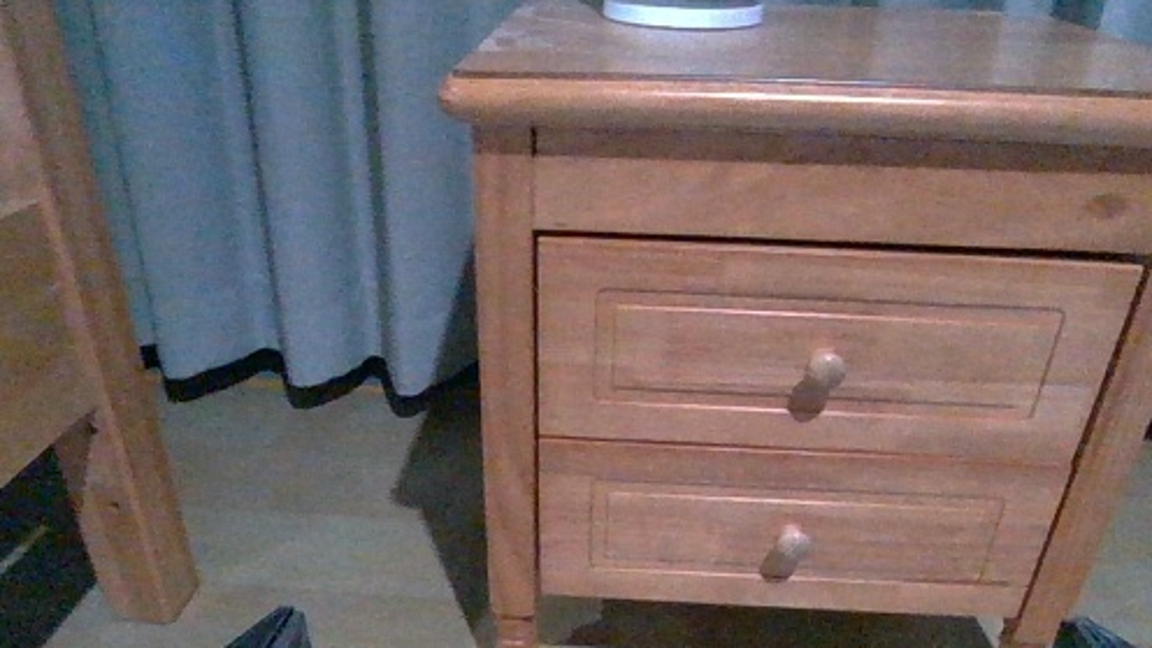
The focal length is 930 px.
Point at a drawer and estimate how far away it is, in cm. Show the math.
Pixel: (927, 354)
Edges: (539, 335), (1105, 364)
Apparent size = √((1105 - 539)² + (364 - 335)²) = 567 px
Real size ≈ 34.6 cm
Distance from the camera = focal length · real size / apparent size = 930 · 34.6 / 567 = 56.8 cm
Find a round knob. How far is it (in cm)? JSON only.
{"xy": [823, 370], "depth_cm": 57.0}
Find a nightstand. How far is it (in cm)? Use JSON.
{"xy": [839, 279], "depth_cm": 54.7}
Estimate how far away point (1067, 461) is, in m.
0.599
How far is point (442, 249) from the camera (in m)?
0.996
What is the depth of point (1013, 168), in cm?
50.6
